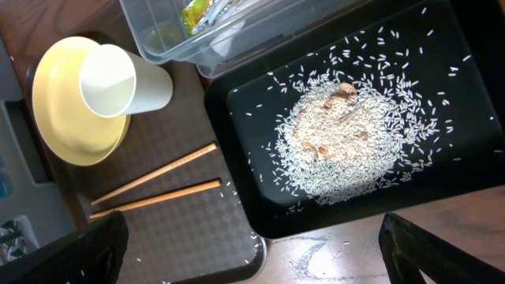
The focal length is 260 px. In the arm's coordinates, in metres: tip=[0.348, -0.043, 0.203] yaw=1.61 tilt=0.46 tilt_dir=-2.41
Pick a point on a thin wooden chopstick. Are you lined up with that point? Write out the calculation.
Thin wooden chopstick: at (209, 148)
Going straight down, the gripper lands at: (306, 157)
Offset right in the picture ≈ -0.122 m
Offset up in the picture ≈ 0.006 m
Picture right, in the arm's axes = (cos(yaw), sin(yaw)) = (cos(1.61), sin(1.61)) = (-0.039, 0.999)
Picture up, in the arm's axes = (-sin(yaw), cos(yaw)) = (-0.999, -0.039)
Move = offset right · picture right + offset up · picture up = -0.122 · (-0.039, 0.999) + 0.006 · (-0.999, -0.039) = (-0.001, -0.122) m
Goal = tip + move = (0.348, -0.043) + (-0.001, -0.122) = (0.347, -0.165) m
Distance to move = √((-0.001)² + (-0.122)²) = 0.122 m
Lined up (within 0.02 m)? 0.122 ≥ 0.02, so no
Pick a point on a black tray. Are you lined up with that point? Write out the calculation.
Black tray: at (467, 24)
Going straight down, the gripper lands at: (306, 157)
Offset right in the picture ≈ 0.144 m
Offset up in the picture ≈ 0.129 m
Picture right, in the arm's axes = (cos(yaw), sin(yaw)) = (cos(1.61), sin(1.61)) = (-0.039, 0.999)
Picture up, in the arm's axes = (-sin(yaw), cos(yaw)) = (-0.999, -0.039)
Move = offset right · picture right + offset up · picture up = 0.144 · (-0.039, 0.999) + 0.129 · (-0.999, -0.039) = (-0.134, 0.139) m
Goal = tip + move = (0.348, -0.043) + (-0.134, 0.139) = (0.214, 0.096) m
Distance to move = √((-0.134)² + 0.139²) = 0.193 m
Lined up (within 0.02 m)? 0.193 ≥ 0.02, so no
